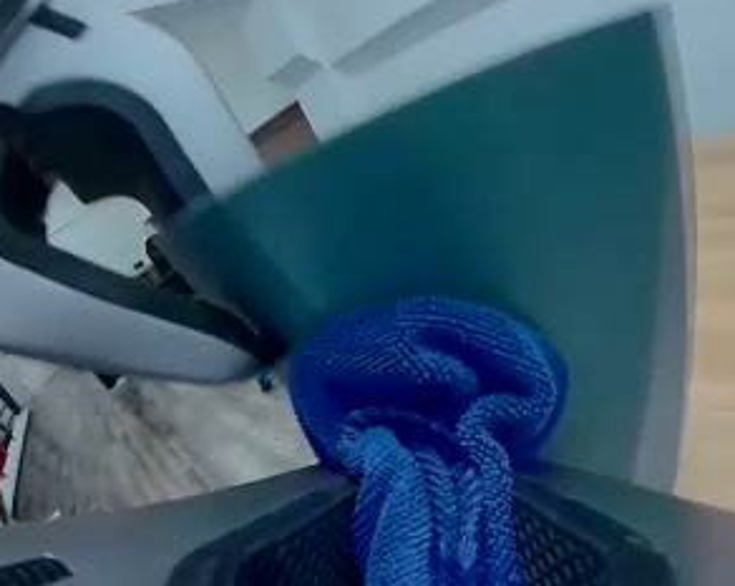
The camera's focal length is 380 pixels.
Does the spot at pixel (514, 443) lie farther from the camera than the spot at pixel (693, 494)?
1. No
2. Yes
1.
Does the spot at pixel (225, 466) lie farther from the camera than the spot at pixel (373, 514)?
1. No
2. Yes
2.
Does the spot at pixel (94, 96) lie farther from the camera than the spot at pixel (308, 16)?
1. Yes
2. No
2.
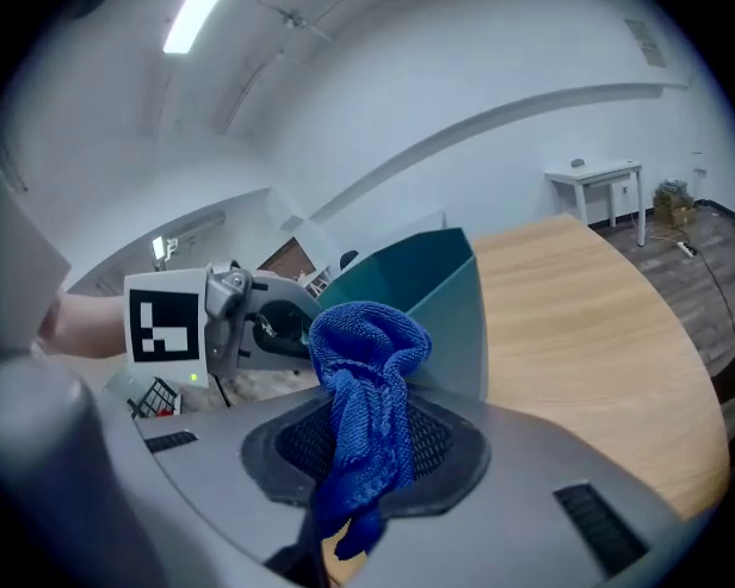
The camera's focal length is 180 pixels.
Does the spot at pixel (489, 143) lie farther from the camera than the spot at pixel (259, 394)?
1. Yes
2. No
2.
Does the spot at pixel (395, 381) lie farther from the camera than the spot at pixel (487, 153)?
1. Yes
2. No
2.
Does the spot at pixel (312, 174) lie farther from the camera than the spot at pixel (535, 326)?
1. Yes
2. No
1.
